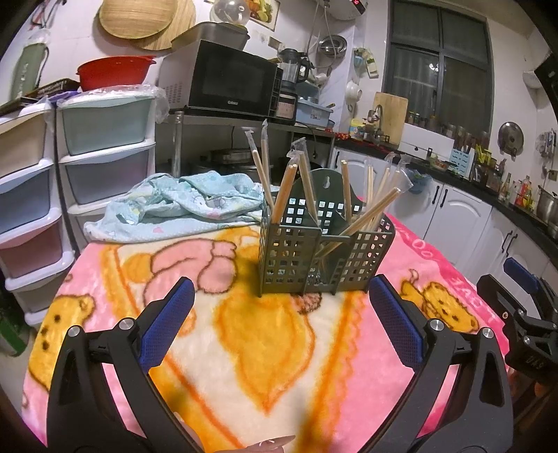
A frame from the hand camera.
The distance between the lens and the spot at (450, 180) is 102.6 cm.
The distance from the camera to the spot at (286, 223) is 31.2 cm.
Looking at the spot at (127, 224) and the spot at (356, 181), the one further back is the spot at (356, 181).
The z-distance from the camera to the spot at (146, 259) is 28.9 cm.
